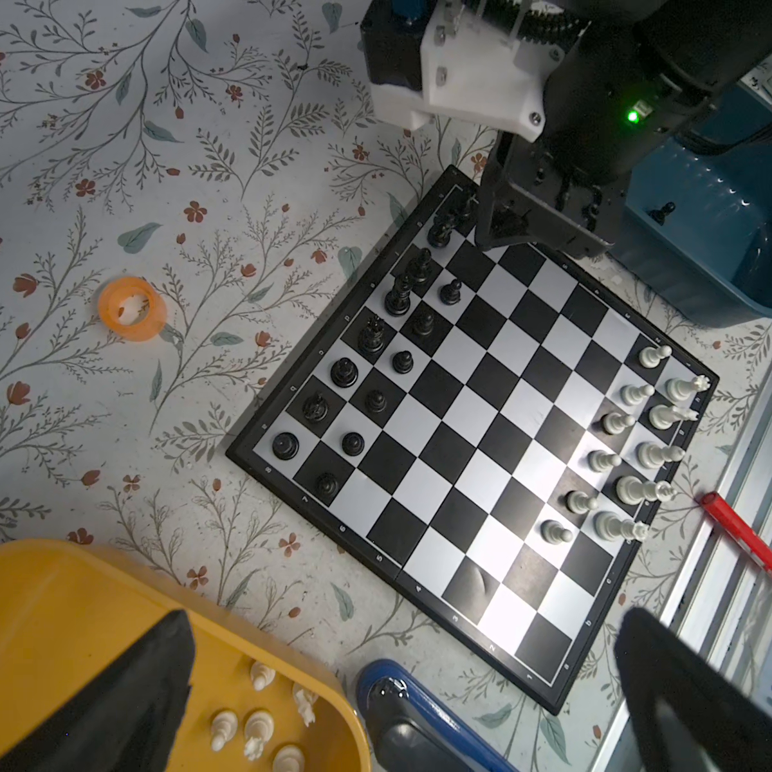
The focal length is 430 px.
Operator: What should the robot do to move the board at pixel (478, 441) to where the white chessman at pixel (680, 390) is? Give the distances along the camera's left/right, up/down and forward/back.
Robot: 0.17 m to the right / 0.04 m up / 0.02 m forward
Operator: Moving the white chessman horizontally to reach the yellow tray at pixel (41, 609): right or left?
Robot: left
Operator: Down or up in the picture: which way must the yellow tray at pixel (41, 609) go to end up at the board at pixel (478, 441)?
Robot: up
